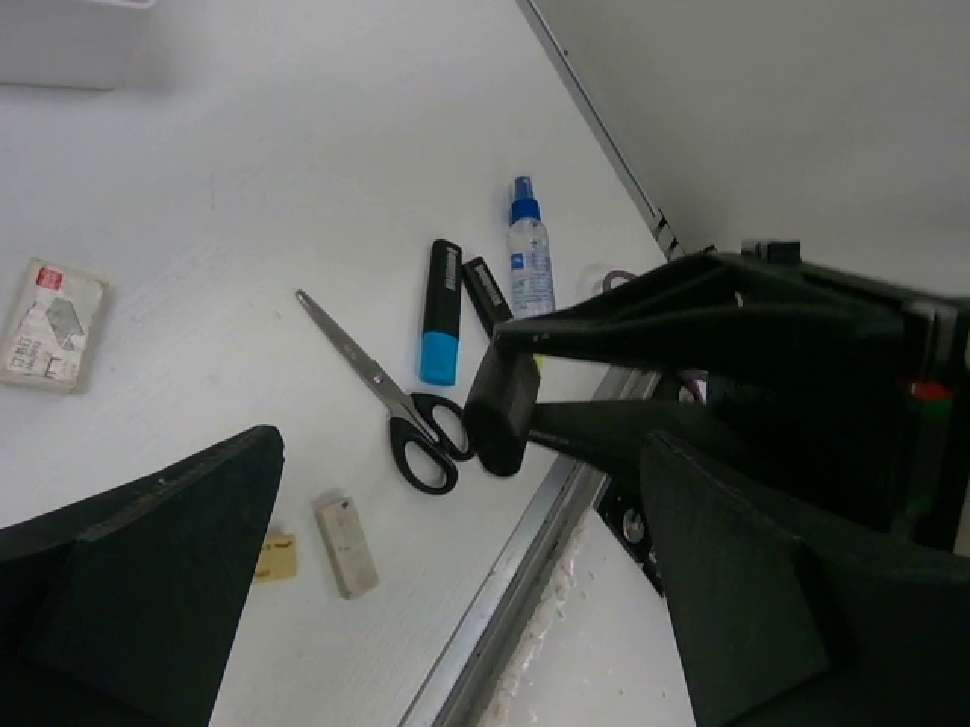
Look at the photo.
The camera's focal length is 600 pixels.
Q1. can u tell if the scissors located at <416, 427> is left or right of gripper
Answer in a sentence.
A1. Relative to the gripper, the scissors located at <416, 427> is on the left.

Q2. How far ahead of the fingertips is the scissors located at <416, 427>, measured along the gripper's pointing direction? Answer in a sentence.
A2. The forward distance from the fingertips along the approach axis to the scissors located at <416, 427> is 5.2 in.

